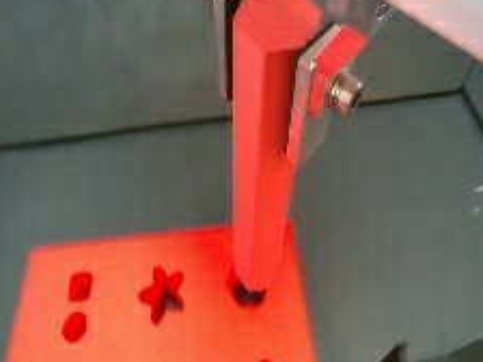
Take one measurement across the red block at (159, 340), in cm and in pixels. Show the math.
Physical span ≈ 22.7 cm
Opposite edges: (11, 340), (309, 340)
Apparent span = 309 - 11 = 298 px
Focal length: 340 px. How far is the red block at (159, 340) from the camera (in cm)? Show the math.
Distance from the camera = focal length × physical span / apparent span = 340 × 22.7 / 298 = 25.9 cm
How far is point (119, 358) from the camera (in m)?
0.25
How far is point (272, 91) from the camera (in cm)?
12.4
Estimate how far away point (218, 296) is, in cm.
27.4
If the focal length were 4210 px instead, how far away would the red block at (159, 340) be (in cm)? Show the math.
Distance from the camera = focal length × physical span / apparent span = 4210 × 22.7 / 298 = 320.7 cm
